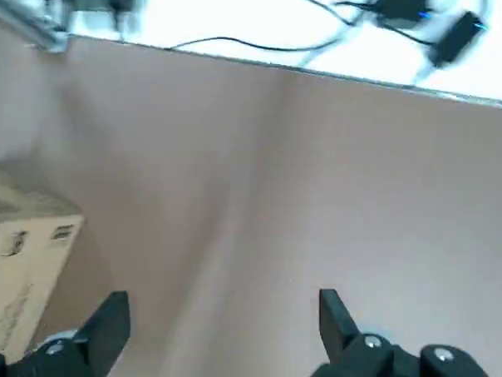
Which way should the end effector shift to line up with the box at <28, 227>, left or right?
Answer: left
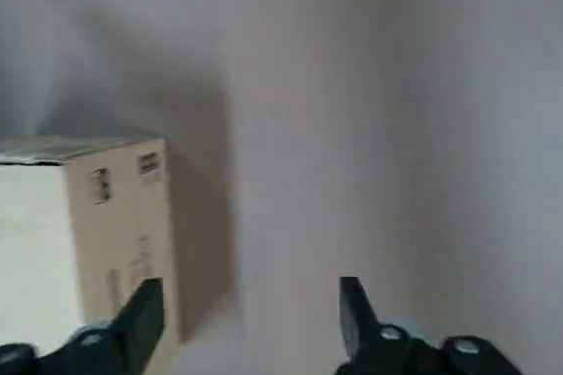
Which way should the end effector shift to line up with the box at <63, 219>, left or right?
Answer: left
